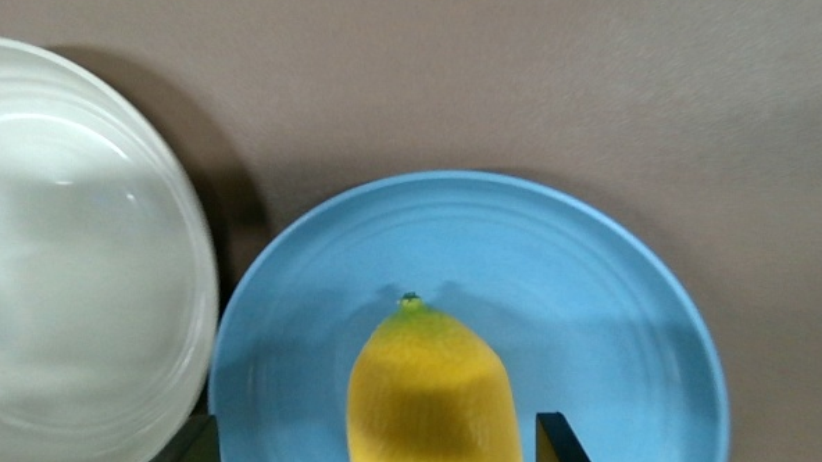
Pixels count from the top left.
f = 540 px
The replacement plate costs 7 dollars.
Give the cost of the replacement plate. 7 dollars
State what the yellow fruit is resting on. On the blue plate
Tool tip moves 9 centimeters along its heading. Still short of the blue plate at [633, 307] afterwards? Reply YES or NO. NO
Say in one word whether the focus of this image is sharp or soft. Soft
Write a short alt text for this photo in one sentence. A yellow lemon sits on a blue plate beside a white dish on a brown surface.
